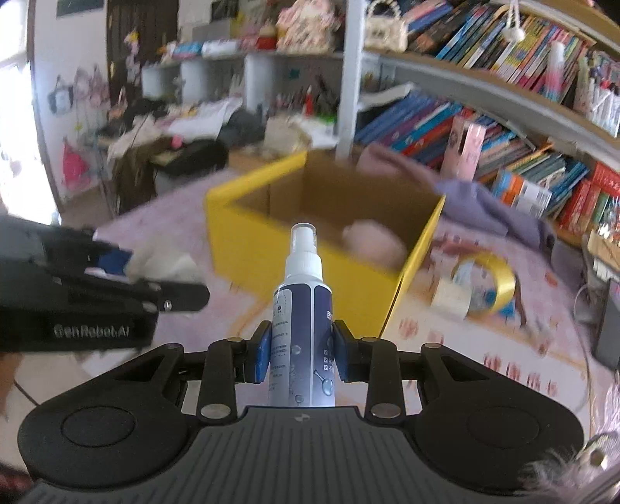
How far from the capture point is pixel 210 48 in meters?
0.833

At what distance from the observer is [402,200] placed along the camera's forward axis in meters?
0.389

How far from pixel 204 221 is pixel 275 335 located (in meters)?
0.399

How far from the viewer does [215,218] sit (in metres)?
0.321

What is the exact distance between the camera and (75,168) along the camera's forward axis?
178.5 centimetres

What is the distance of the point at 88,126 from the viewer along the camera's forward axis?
175.3 centimetres

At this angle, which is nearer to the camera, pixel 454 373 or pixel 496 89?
pixel 454 373

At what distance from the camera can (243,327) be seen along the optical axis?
0.315m

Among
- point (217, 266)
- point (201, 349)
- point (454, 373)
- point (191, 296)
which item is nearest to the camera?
point (454, 373)

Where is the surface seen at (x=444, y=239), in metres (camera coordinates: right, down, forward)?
(0.263, -0.036, 0.483)

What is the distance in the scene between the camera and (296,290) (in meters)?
0.133

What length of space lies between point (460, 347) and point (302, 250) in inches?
10.52

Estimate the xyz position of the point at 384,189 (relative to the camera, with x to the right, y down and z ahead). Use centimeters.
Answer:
(12.2, -10.1, 39.8)

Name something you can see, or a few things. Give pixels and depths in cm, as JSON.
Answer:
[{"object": "open yellow cardboard box", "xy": [248, 240], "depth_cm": 30.6}]

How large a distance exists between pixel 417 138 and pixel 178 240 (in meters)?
0.607

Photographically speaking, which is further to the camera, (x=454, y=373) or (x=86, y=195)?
(x=86, y=195)

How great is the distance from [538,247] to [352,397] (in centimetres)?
53.7

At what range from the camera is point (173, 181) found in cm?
71.9
